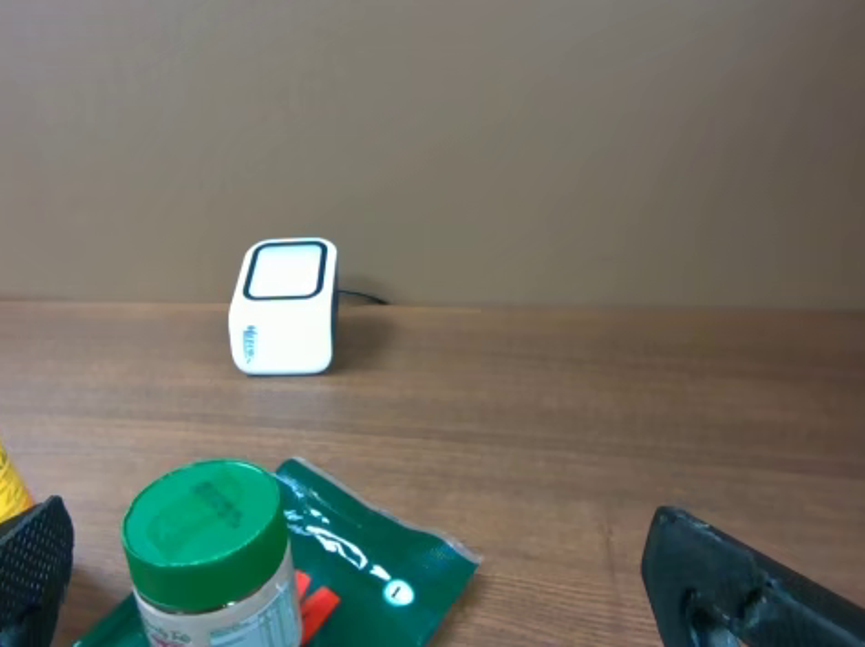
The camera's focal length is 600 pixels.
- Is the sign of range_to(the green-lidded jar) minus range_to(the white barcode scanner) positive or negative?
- negative
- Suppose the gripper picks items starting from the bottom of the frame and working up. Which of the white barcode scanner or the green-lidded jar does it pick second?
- the white barcode scanner
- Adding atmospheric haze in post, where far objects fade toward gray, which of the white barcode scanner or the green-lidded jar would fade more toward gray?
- the white barcode scanner
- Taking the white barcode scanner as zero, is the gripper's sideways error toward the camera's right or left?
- right
